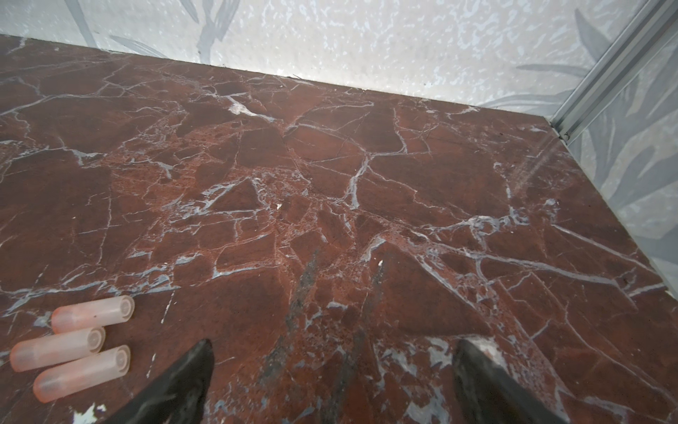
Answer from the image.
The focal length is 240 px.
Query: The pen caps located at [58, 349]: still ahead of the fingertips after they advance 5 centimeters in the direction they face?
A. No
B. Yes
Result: A
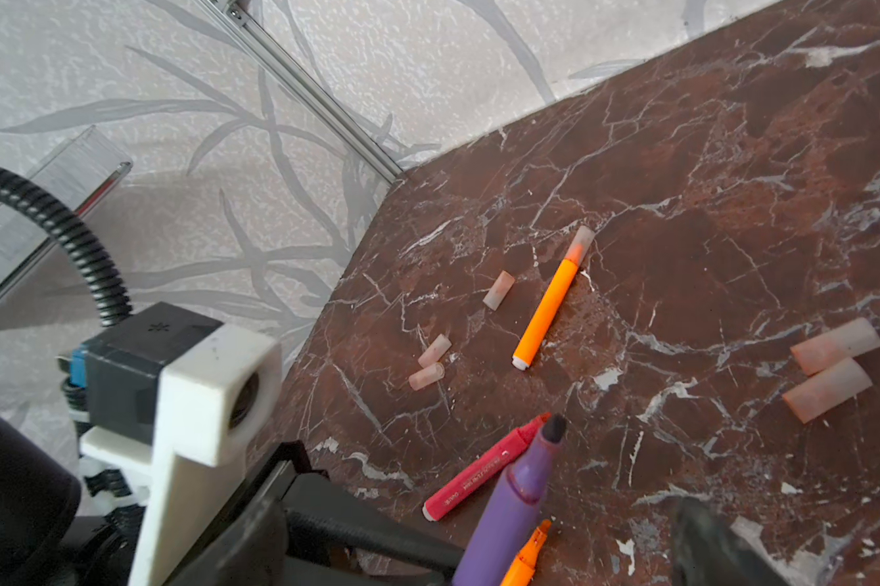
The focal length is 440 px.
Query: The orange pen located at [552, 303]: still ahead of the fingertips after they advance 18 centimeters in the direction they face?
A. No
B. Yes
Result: B
